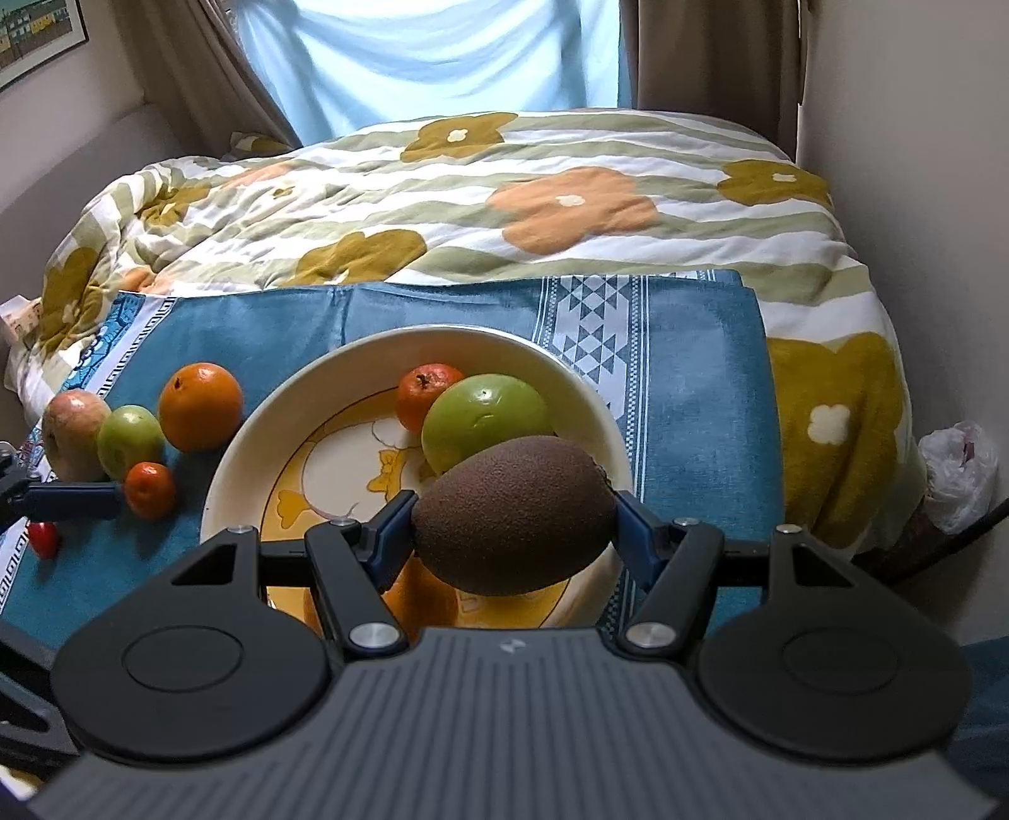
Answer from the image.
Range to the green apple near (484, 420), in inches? Maybe 7.3in.
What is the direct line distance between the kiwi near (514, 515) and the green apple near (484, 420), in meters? I'd say 0.073m.
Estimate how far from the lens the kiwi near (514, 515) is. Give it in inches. It's about 4.5in away.
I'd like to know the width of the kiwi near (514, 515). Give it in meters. 0.057m, roughly.
